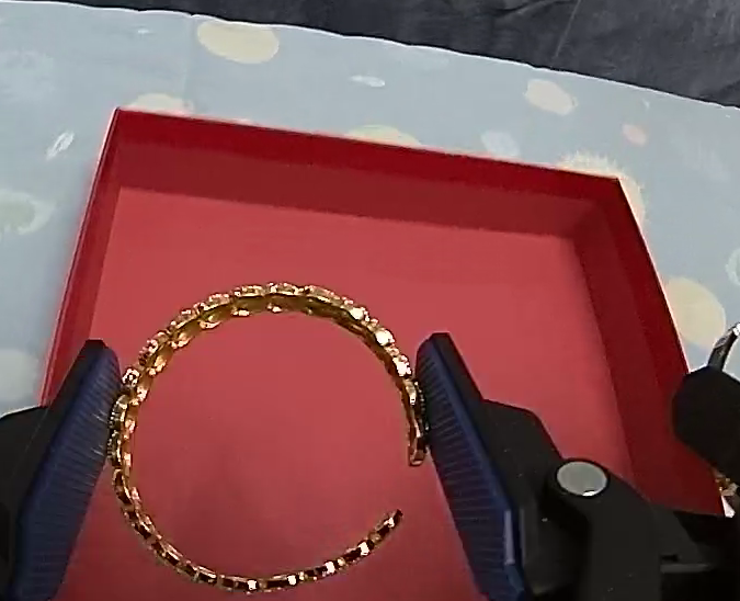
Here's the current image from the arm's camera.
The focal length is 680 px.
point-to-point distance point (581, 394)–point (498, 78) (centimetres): 22.6
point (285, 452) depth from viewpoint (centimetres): 24.9
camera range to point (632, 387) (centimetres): 29.3
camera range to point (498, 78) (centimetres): 42.5
